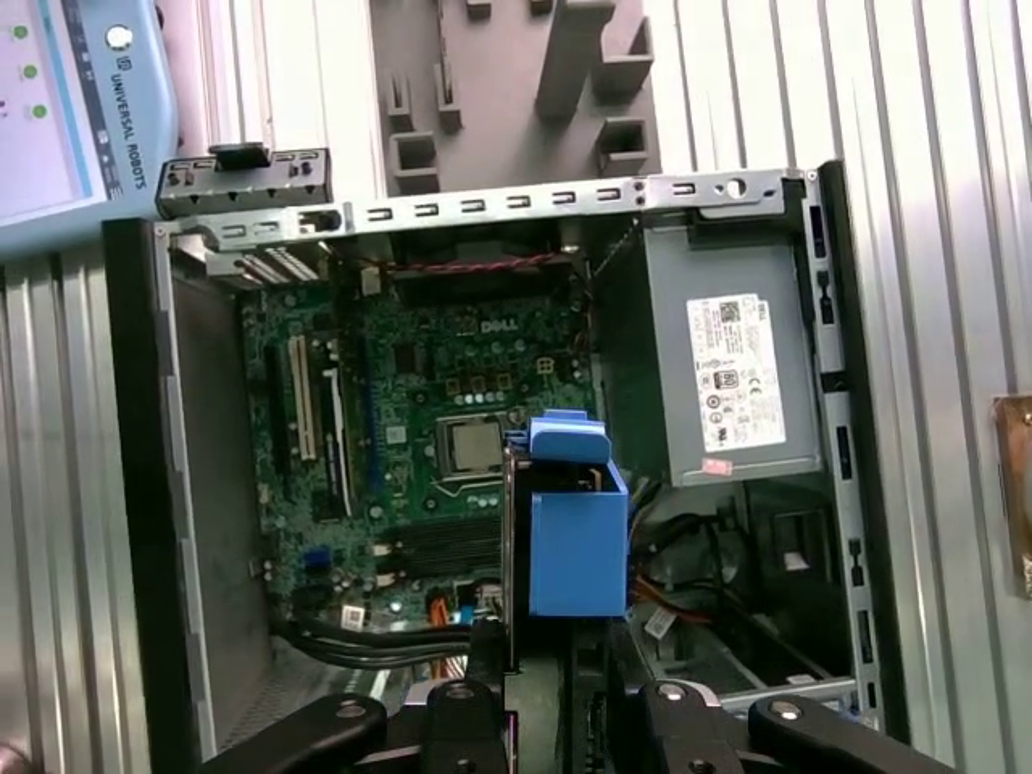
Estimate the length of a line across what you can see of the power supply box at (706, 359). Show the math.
Actual span ≈ 12.8 cm
Opposite edges: (693, 221), (718, 476)
Span in the image = √((718 − 693)² + (476 − 221)²) = 256 px
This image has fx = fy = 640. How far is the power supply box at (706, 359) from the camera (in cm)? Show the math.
Depth = focal length × actual span / span in the image = 640 × 12.8 / 256 = 32.0 cm
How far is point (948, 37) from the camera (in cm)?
50.8
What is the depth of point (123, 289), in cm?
29.2
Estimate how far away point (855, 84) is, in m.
0.50
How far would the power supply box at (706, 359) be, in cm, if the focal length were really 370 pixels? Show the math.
Depth = focal length × actual span / span in the image = 370 × 12.8 / 256 = 18.5 cm
